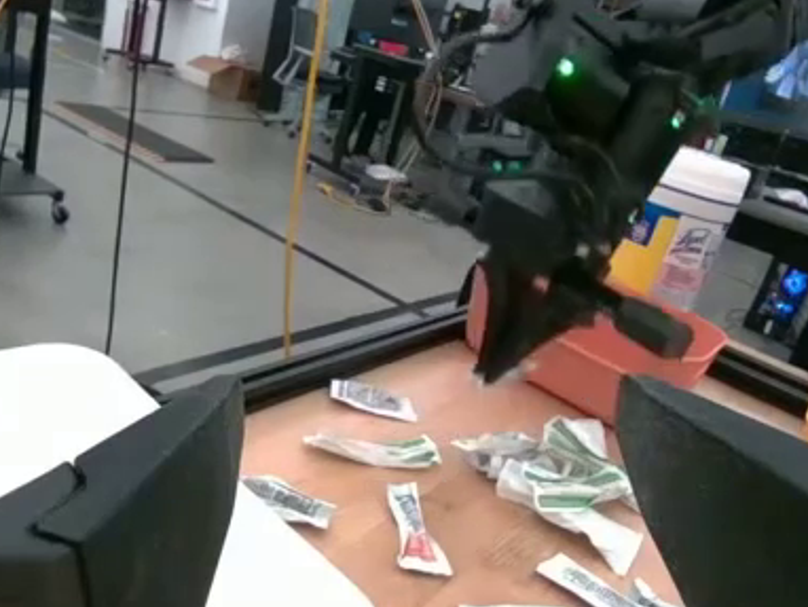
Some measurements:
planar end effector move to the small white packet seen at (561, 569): 0.091 meters to the right, 0.204 meters down
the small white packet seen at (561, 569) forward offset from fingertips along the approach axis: 0.181 meters
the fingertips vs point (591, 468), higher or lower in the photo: higher
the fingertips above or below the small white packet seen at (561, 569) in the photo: above
